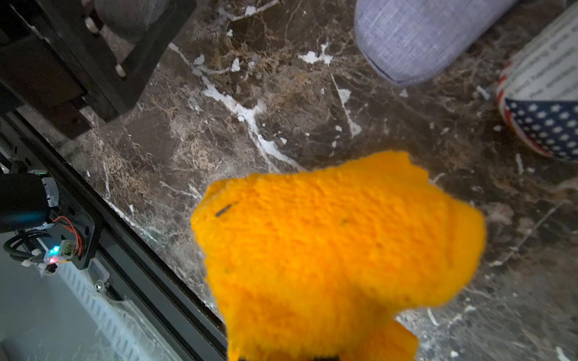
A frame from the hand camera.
The picture puts the orange cloth at (334, 243) at a depth of 6.1cm.
From the camera's viewpoint, the farther of the spot at (461, 190) and the spot at (311, 107) is the spot at (311, 107).
From the look of it, the spot at (353, 121) is 15.3cm from the camera.
The camera's distance to the spot at (156, 336) comes out to 23.5cm.
